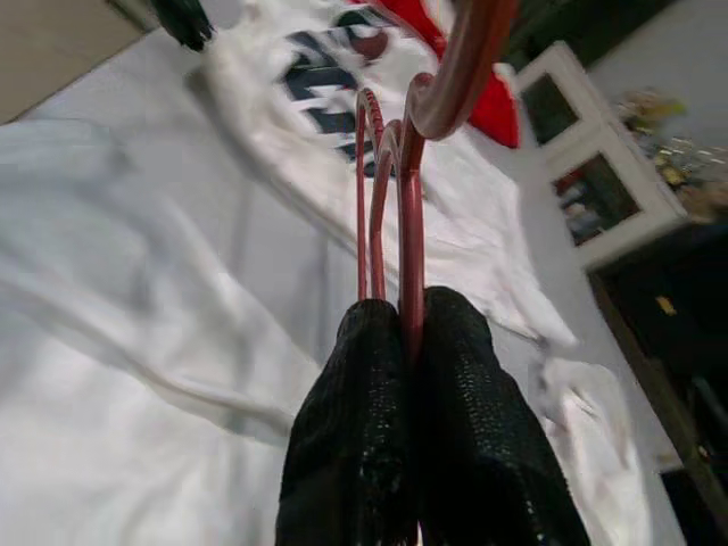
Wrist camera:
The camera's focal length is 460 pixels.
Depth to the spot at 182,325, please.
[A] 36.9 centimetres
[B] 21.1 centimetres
B
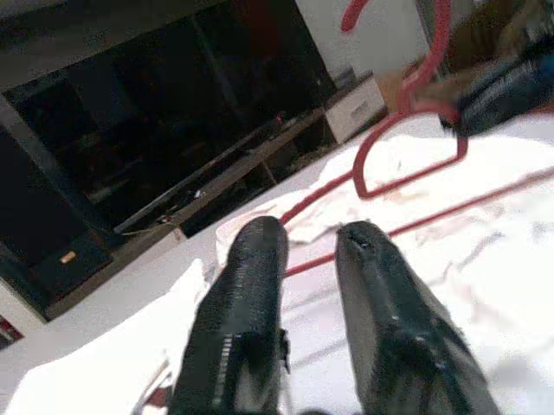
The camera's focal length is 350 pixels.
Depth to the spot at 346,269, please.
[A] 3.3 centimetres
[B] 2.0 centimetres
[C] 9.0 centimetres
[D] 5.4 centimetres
C
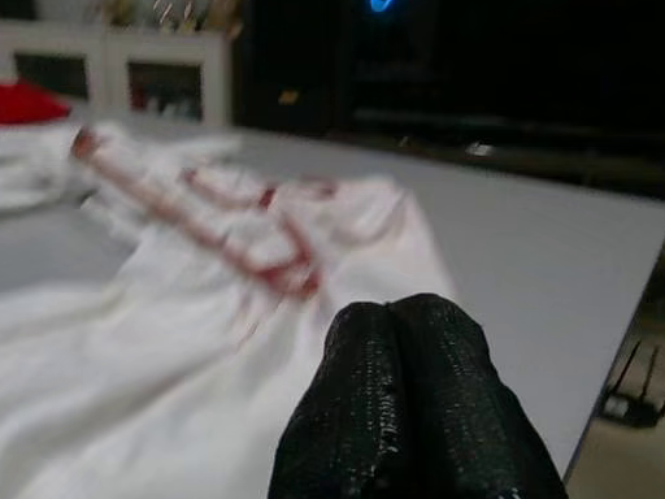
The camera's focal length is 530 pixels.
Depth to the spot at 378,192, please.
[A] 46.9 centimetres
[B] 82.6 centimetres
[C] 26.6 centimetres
A
